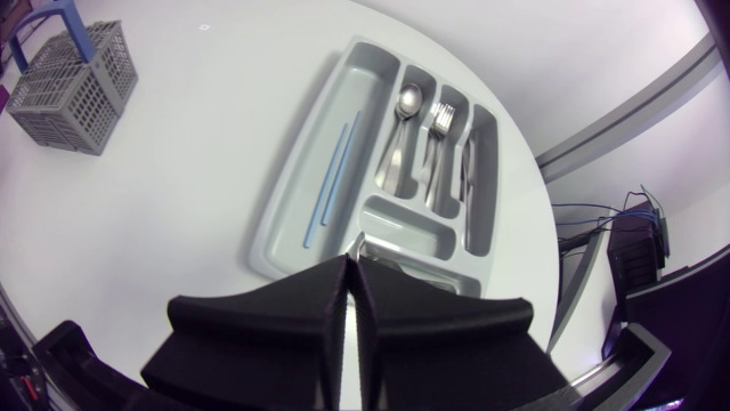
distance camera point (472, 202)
Around 37.0 centimeters.

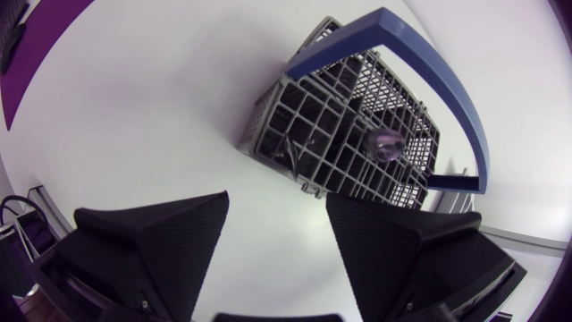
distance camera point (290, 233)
Around 27.2 centimeters.

